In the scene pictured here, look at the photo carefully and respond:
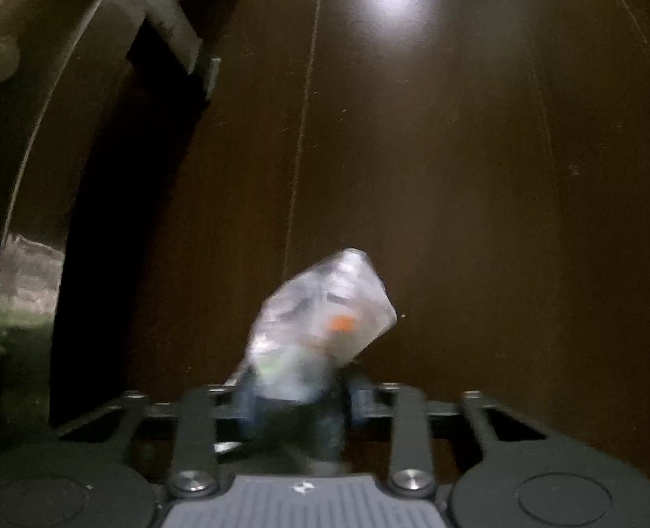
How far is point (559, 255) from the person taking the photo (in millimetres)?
162

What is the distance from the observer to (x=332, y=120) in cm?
18.8

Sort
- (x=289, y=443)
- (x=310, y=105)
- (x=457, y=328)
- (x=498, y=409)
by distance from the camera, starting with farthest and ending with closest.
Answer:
(x=310, y=105) > (x=457, y=328) > (x=289, y=443) > (x=498, y=409)

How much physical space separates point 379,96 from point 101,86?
0.458 ft

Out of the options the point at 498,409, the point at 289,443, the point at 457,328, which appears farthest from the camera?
the point at 457,328

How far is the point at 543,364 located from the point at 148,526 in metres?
0.173

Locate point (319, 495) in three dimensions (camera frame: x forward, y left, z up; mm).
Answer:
(55, 0, -40)

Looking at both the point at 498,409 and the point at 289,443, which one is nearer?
the point at 498,409

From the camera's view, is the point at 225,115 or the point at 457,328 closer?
the point at 457,328

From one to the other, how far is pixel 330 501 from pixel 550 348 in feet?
0.482

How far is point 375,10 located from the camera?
0.671 feet

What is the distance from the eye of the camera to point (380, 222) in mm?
175

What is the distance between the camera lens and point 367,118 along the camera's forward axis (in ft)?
0.613

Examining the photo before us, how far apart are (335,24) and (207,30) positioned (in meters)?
0.089

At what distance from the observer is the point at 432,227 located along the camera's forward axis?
172 mm

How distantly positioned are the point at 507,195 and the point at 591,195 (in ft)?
0.185

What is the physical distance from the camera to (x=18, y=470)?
0.044 meters

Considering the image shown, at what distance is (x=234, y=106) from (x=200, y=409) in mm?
170

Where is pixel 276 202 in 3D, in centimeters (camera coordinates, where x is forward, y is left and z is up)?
(18.1, 2.4, 3.0)

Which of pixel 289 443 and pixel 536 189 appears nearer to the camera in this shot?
pixel 289 443

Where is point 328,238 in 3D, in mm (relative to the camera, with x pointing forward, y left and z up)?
(175, -2, 12)

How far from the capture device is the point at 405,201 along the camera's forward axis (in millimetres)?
176

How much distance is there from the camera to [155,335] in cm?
17.4
